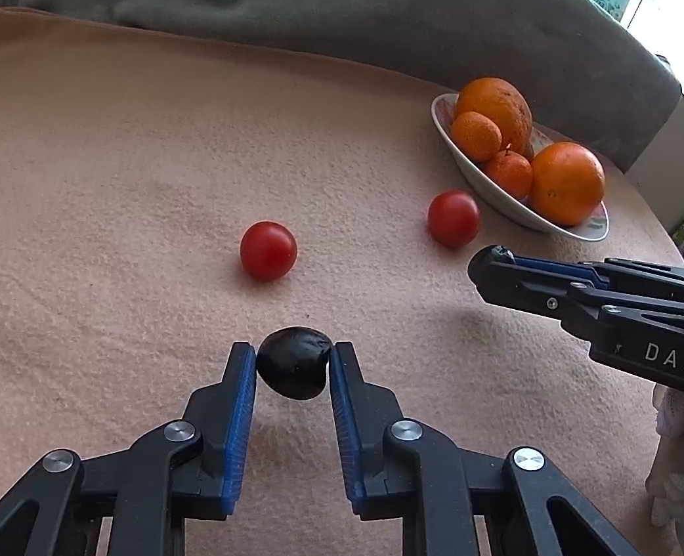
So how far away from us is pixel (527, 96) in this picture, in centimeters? Around 39.3 centimeters
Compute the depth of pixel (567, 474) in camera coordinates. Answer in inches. Around 6.1 inches
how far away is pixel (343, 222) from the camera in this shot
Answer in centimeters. Around 21.4 centimeters
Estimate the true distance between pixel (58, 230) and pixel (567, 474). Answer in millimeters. Around 262 millimeters
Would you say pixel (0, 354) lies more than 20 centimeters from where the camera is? No
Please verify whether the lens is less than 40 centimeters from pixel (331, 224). Yes
